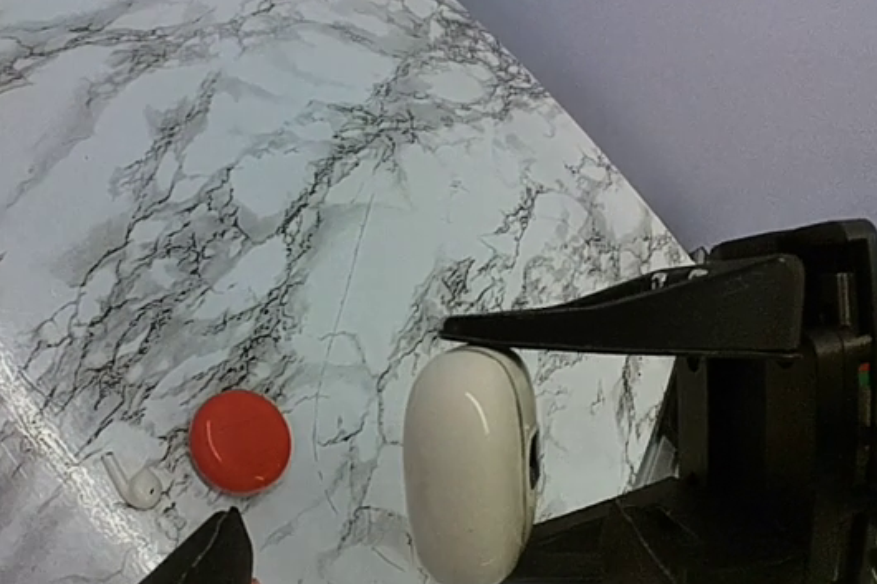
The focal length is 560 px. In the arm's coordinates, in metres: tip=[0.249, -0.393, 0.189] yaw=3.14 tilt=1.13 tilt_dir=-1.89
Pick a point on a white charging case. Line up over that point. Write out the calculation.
White charging case: at (470, 432)
Where the gripper would land: (213, 561)
Gap right in the picture ~ 0.005 m
Gap up in the picture ~ 0.021 m
Picture right, in the arm's axes = (cos(yaw), sin(yaw)) = (cos(3.14), sin(3.14)) = (-1.000, 0.002)
Picture up, in the arm's axes = (-sin(yaw), cos(yaw)) = (-0.002, -1.000)
Move = gap right * picture right + gap up * picture up = 0.005 * (-1.000, 0.002) + 0.021 * (-0.002, -1.000) = (-0.005, -0.021) m
Target = tip + move = (0.249, -0.393) + (-0.005, -0.021) = (0.244, -0.414) m
Length of the move = sqrt((-0.005)**2 + (-0.021)**2) = 0.022 m
Lined up before the move (within 0.02 m)? 0.022 >= 0.02, so no
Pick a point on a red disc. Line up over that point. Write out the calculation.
Red disc: at (239, 432)
Where the gripper would land: (213, 561)
Gap right in the picture ~ 0.002 m
Gap up in the picture ~ 0.060 m
Picture right, in the arm's axes = (cos(yaw), sin(yaw)) = (cos(3.14), sin(3.14)) = (-1.000, 0.002)
Picture up, in the arm's axes = (-sin(yaw), cos(yaw)) = (-0.002, -1.000)
Move = gap right * picture right + gap up * picture up = 0.002 * (-1.000, 0.002) + 0.060 * (-0.002, -1.000) = (-0.002, -0.060) m
Target = tip + move = (0.249, -0.393) + (-0.002, -0.060) = (0.247, -0.453) m
Length of the move = sqrt((-0.002)**2 + (-0.060)**2) = 0.060 m
Lined up before the move (within 0.02 m)? 0.060 >= 0.02, so no
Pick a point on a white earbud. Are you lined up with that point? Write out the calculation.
White earbud: at (139, 490)
Where the gripper would land: (213, 561)
Gap right in the picture ~ -0.038 m
Gap up in the picture ~ 0.026 m
Picture right, in the arm's axes = (cos(yaw), sin(yaw)) = (cos(3.14), sin(3.14)) = (-1.000, 0.002)
Picture up, in the arm's axes = (-sin(yaw), cos(yaw)) = (-0.002, -1.000)
Move = gap right * picture right + gap up * picture up = -0.038 * (-1.000, 0.002) + 0.026 * (-0.002, -1.000) = (0.038, -0.026) m
Target = tip + move = (0.249, -0.393) + (0.038, -0.026) = (0.287, -0.419) m
Length of the move = sqrt(0.038**2 + (-0.026)**2) = 0.046 m
Lined up (within 0.02 m)? 0.046 >= 0.02, so no
